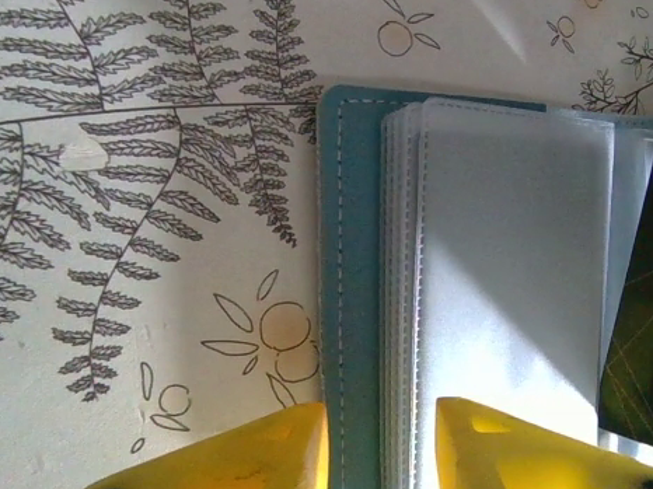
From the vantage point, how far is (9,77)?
94 millimetres

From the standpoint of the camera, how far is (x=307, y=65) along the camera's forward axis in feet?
0.368

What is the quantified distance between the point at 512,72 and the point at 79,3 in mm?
95

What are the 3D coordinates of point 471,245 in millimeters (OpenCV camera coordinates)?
(30, 0, 112)

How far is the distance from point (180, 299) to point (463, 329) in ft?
0.185

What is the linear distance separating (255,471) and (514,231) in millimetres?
74

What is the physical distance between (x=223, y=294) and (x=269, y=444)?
3.8 centimetres

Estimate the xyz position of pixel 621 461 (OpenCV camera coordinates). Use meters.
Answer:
(0.037, 0.027, 0.066)

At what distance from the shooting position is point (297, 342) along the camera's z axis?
11.4cm

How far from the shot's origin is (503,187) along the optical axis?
11.5 cm

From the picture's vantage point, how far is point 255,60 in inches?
4.26

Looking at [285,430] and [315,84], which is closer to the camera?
[285,430]

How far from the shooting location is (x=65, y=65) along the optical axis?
0.317 feet

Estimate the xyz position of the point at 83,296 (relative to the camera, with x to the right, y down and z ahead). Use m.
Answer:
(-0.042, 0.009, 0.099)

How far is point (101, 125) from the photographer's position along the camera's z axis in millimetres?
99

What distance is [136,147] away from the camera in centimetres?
10.1

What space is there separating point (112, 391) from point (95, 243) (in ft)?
0.088

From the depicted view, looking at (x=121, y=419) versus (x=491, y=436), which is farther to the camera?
(x=121, y=419)

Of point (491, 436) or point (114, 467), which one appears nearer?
point (491, 436)

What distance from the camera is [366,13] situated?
0.381ft
